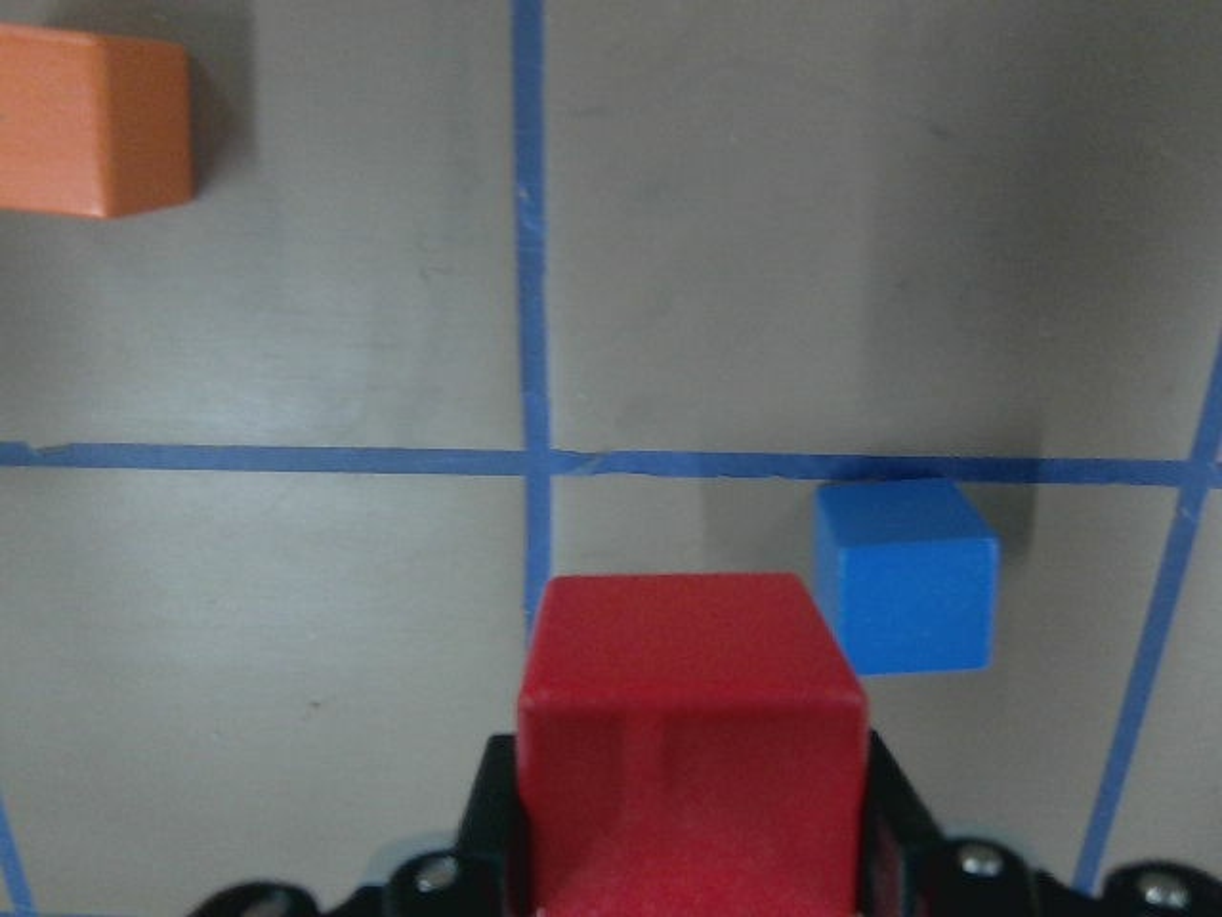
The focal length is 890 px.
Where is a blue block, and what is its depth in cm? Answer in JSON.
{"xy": [905, 553], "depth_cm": 27.4}
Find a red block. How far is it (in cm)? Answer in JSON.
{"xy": [694, 705], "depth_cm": 12.4}
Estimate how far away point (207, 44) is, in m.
0.275
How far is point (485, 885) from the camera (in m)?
0.109
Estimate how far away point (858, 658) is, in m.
0.288
